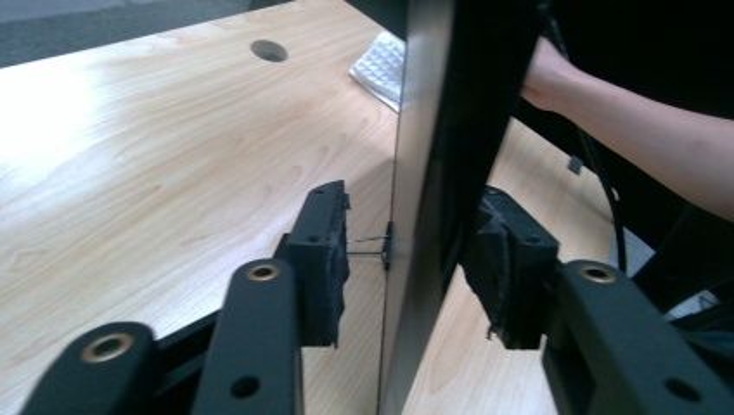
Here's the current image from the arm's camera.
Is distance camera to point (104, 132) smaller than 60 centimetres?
Yes
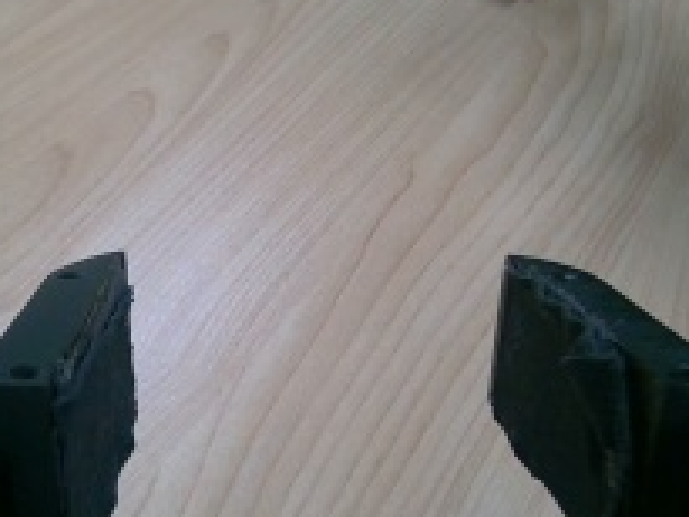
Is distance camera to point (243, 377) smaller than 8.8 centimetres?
No
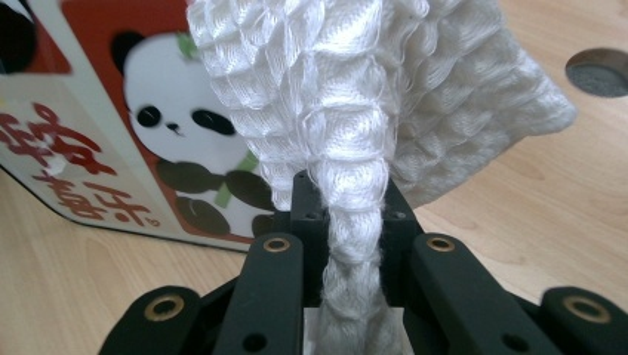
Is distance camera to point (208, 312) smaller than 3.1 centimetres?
No
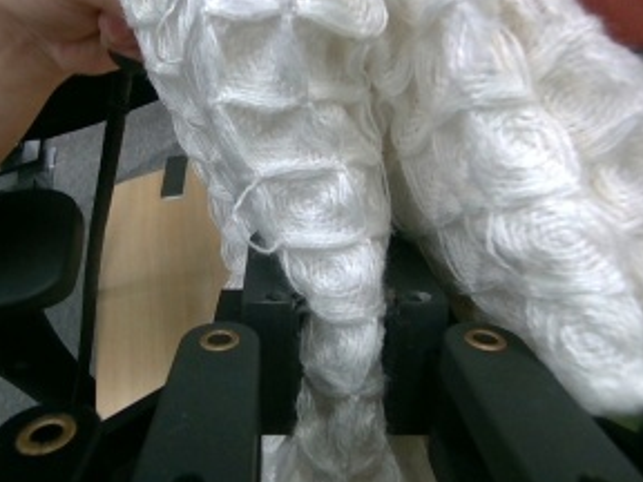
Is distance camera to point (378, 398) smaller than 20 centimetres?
Yes
